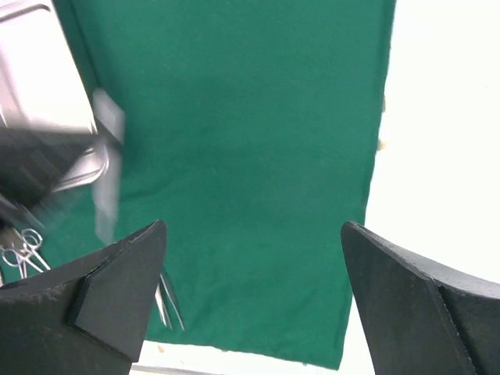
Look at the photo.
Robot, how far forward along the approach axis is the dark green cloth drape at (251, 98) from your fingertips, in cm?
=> about 22.6 cm
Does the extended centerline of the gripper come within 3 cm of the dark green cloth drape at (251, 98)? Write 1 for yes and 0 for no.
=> 0
